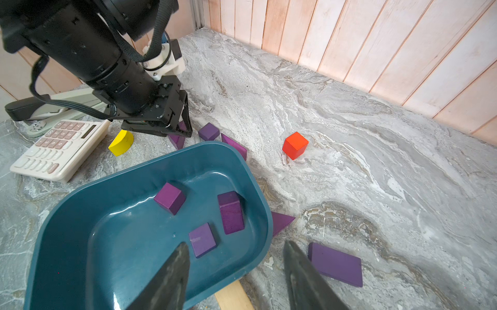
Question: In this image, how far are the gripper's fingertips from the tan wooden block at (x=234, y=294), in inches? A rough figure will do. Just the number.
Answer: 5

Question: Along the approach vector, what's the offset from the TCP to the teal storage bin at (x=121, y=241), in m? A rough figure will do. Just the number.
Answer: 0.11

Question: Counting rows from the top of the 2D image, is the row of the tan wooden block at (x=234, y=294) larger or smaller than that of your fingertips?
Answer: Larger.

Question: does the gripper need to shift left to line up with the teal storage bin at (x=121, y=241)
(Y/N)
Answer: Y.

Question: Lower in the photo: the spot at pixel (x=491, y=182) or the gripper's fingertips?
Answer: The gripper's fingertips.

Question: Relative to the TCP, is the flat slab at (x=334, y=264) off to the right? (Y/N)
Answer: Y.

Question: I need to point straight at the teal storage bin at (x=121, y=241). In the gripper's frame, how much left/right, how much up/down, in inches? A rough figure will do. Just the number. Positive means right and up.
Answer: -7, -5

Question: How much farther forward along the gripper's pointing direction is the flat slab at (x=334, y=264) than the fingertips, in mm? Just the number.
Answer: 76

